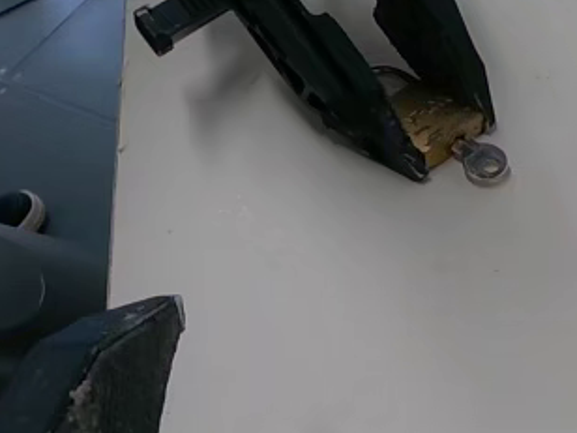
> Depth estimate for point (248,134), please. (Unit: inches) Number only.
9.3
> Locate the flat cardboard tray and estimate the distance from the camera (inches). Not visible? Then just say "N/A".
N/A
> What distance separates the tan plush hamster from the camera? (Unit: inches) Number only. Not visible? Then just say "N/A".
N/A
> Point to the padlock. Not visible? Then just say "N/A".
(426,119)
